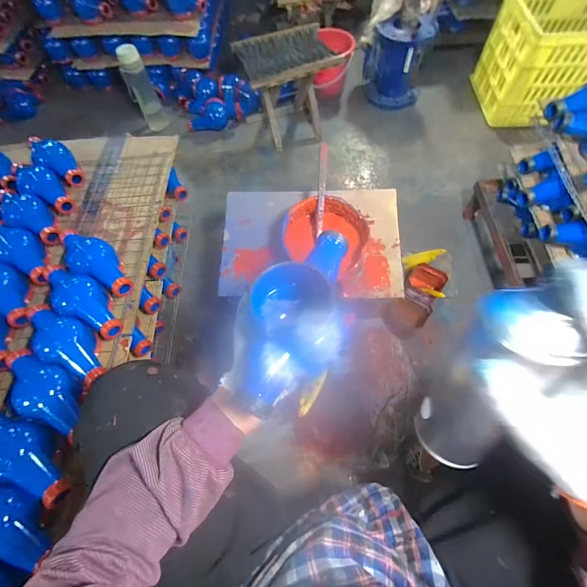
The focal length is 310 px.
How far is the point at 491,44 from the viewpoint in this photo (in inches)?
44.20

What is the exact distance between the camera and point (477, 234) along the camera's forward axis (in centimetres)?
96.2

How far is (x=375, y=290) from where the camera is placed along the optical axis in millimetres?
630

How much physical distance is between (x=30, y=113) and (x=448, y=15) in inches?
64.04

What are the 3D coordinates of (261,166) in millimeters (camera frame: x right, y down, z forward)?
(-114, -454, 1119)

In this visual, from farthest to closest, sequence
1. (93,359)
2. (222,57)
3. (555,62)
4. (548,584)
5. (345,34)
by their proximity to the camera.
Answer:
(222,57), (345,34), (555,62), (93,359), (548,584)

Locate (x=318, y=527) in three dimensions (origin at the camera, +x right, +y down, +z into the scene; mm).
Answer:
(29, 272, 364)

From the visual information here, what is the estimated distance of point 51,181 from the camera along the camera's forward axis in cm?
76.5

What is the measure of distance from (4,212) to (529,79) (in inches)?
60.25

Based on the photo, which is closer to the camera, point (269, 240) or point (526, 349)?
point (526, 349)

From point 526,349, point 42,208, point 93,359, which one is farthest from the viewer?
point 42,208

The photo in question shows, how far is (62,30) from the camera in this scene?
3.824 feet

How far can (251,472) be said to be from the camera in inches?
27.23

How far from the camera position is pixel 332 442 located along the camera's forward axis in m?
0.715

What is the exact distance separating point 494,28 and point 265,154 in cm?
91.3

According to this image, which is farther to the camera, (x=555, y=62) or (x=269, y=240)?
(x=555, y=62)

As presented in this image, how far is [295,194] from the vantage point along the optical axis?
2.317 ft

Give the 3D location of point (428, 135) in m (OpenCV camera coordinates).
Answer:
(0.506, -0.593, 1.180)

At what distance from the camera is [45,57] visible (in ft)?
4.158

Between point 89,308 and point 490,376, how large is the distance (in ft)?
2.180

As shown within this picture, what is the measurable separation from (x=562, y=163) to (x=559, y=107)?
0.359 feet

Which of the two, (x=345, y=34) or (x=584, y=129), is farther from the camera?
(x=345, y=34)

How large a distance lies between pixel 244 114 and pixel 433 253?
0.907 meters
